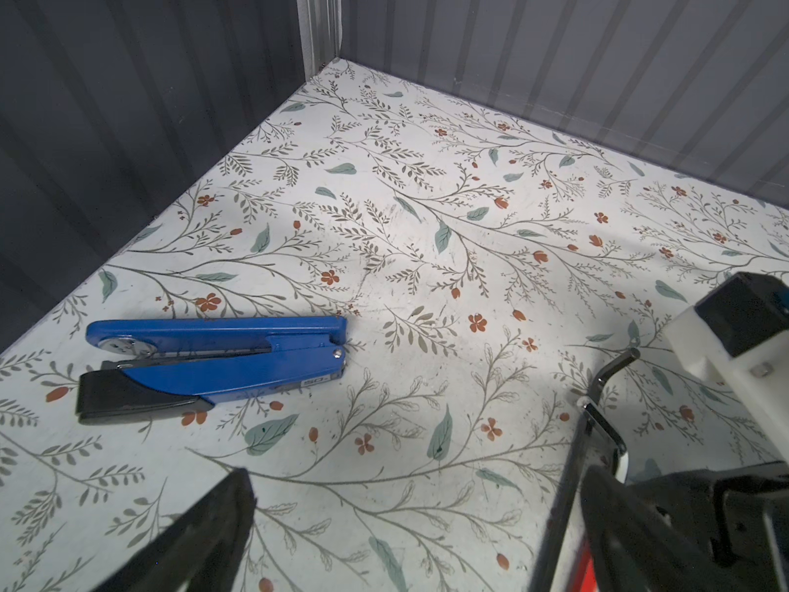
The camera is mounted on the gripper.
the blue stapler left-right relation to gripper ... left
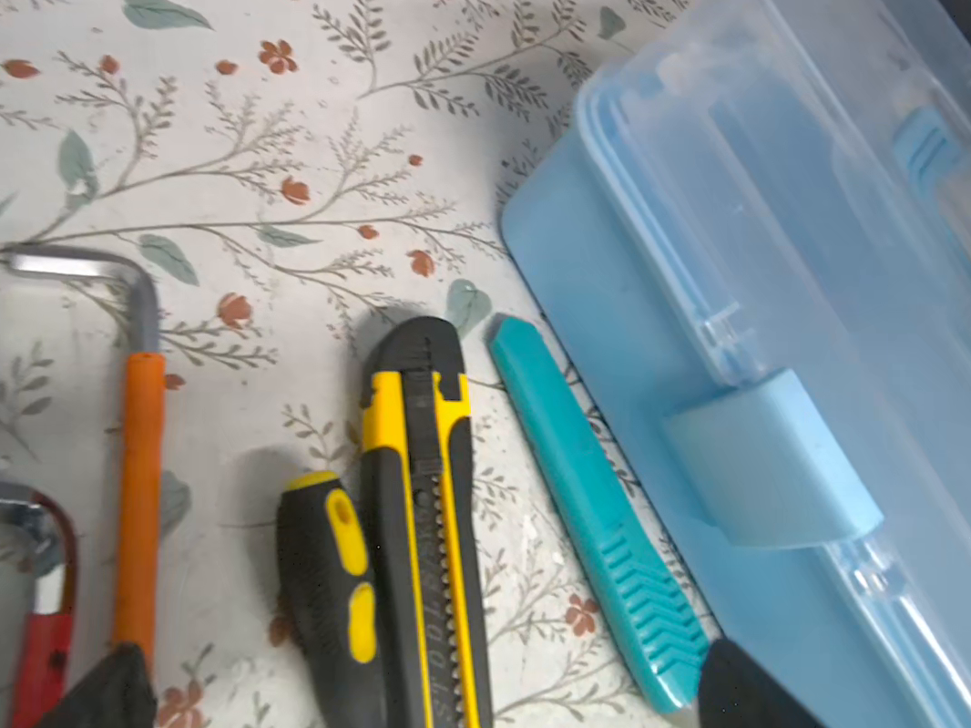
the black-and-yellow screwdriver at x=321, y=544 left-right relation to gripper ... left
